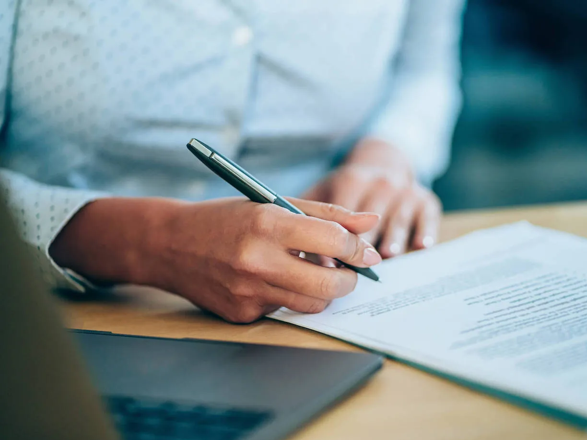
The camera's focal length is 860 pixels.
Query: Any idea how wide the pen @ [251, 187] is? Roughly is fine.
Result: 0.01 m.
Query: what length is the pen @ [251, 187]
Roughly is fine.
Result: 0.13 m.
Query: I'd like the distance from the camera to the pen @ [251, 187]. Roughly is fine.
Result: 0.49 m.
